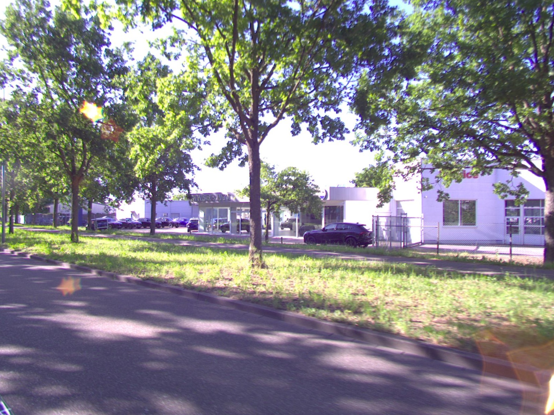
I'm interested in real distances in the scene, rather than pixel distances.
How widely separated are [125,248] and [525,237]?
2868cm

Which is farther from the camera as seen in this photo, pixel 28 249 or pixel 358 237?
pixel 358 237

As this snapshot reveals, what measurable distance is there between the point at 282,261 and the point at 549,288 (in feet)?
19.8

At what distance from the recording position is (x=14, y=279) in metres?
8.22

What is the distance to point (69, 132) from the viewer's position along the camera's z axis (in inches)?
547

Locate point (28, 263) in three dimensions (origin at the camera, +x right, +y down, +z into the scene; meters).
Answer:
(-8.65, 1.88, 11.57)

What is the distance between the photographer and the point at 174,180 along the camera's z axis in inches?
927

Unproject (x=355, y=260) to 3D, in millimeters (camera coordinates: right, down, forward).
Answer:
(2457, 1620, 11241)

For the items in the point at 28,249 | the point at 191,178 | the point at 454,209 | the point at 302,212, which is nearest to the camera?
the point at 28,249

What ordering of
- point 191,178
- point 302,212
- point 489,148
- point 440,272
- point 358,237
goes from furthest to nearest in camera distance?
point 191,178 > point 358,237 > point 302,212 > point 489,148 > point 440,272

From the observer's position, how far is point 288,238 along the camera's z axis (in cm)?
3392

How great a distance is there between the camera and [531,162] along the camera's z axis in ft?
40.0

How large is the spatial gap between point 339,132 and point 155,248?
903 cm

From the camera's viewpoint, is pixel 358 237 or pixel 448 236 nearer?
pixel 358 237

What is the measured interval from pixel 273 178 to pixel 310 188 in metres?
2.73

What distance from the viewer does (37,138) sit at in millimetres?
16767

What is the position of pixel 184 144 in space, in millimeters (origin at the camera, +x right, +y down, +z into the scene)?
(-2575, -1694, 9547)

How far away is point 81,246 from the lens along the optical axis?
15.5 metres

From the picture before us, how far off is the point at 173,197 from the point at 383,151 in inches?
696

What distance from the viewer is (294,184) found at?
62.7 feet

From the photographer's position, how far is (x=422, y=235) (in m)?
27.5

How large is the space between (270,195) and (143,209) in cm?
5016

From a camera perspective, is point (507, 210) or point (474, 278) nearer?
point (474, 278)
